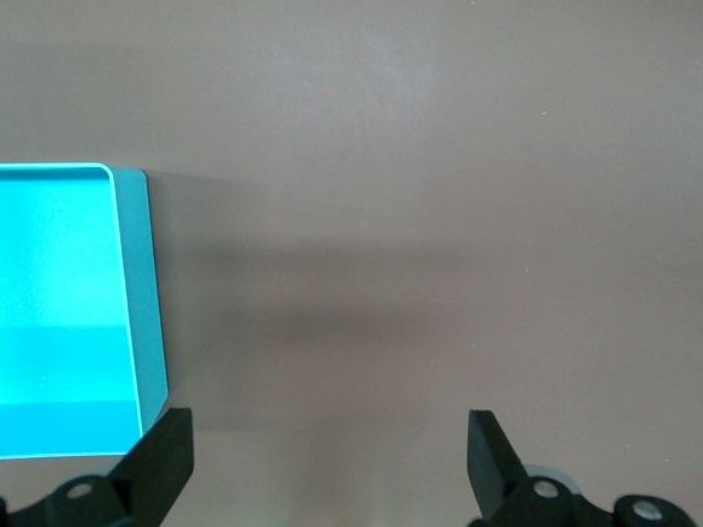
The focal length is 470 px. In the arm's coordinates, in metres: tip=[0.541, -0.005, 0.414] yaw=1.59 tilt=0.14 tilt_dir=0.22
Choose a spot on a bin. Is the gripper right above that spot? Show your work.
Bin: at (142, 309)
Where the gripper would land: (343, 218)
Gap right in the picture ≈ -0.233 m
Gap up in the picture ≈ -0.090 m
Picture right, in the arm's axes = (cos(yaw), sin(yaw)) = (cos(1.59), sin(1.59)) = (-0.019, 1.000)
Picture up, in the arm's axes = (-sin(yaw), cos(yaw)) = (-1.000, -0.019)
Move = gap right × picture right + gap up × picture up = -0.233 × (-0.019, 1.000) + (-0.090) × (-1.000, -0.019) = (0.094, -0.231) m
New position = tip + move = (0.541, -0.005) + (0.094, -0.231) = (0.635, -0.236) m
Distance to move = √(0.094² + (-0.231)²) = 0.249 m
Lined up (within 0.02 m)? 0.249 ≥ 0.02, so no
